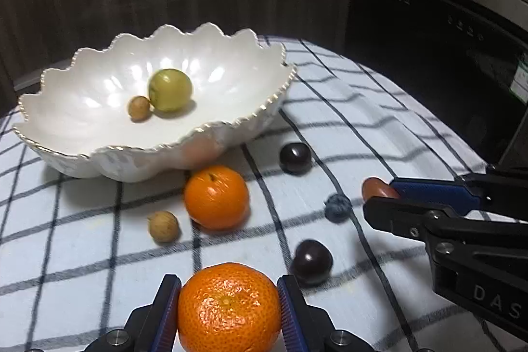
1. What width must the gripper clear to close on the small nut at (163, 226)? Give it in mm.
Somewhere near 21 mm.
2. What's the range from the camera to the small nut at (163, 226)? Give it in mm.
It's 198 mm away.
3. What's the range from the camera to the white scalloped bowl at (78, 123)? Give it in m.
Maybe 0.298 m.
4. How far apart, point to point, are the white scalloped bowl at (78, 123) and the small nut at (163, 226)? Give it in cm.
Roughly 19.6 cm in a straight line.
